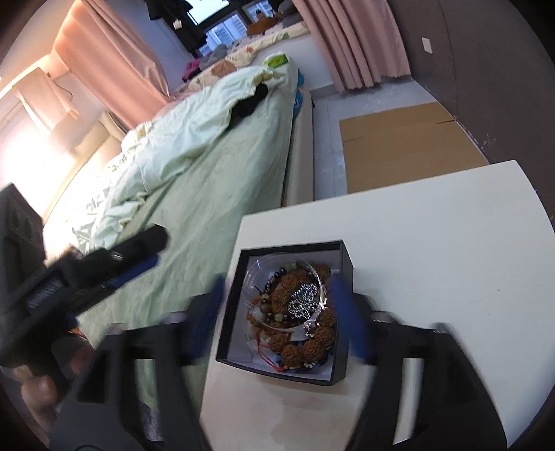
Guess how far the spot at pixel (263, 207) is from the lens. Answer in centimeters. Round it. Digits only. 43
What is the Euclidean distance between the spot at pixel (167, 212) and the spot at pixel (326, 323) in centimeters? Round it. Digits only. 50
does the spot at pixel (344, 157) sit closer to the lens than the spot at pixel (326, 323) does
(Y/N) N
Going by depth from the camera, is the spot at pixel (167, 212) the nearer one relative to the spot at pixel (400, 98)? (Y/N) Y
Between the spot at pixel (155, 246) and the spot at pixel (141, 71), how much farther out is the latter in centimeters? Round it. Digits only. 106
